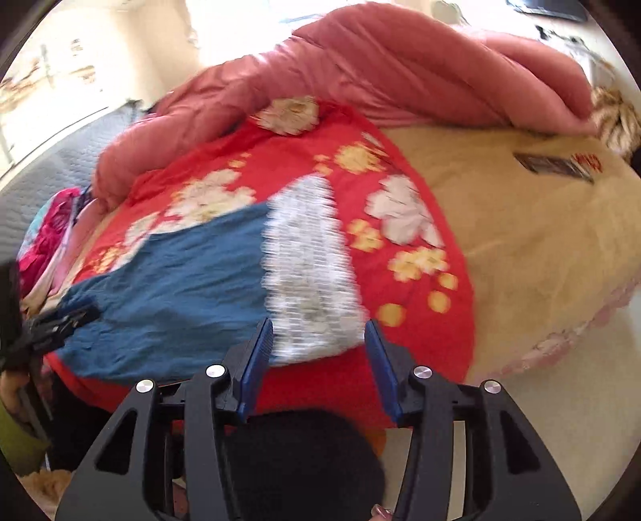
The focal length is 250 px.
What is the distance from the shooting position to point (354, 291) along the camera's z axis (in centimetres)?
17.9

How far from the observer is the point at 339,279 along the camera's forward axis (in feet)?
0.603

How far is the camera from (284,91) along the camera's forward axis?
0.509m

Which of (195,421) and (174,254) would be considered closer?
(195,421)

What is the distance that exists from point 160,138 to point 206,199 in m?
0.463

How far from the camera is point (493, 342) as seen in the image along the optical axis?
6.17 inches

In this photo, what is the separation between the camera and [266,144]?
1.694ft

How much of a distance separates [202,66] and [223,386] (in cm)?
321.1

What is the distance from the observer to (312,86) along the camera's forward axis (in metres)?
0.496

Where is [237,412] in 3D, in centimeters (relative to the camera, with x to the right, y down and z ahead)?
(-2.4, 4.4, 6.0)

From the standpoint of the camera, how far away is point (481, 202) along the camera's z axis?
0.701 feet

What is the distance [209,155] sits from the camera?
0.584 metres

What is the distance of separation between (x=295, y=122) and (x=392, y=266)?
431 mm

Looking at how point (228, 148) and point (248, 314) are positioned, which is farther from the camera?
point (228, 148)

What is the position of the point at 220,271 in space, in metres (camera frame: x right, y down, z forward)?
(-0.095, 0.008, 0.227)

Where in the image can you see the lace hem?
[309,273]

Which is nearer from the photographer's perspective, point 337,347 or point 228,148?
point 337,347

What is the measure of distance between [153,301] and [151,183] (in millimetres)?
601
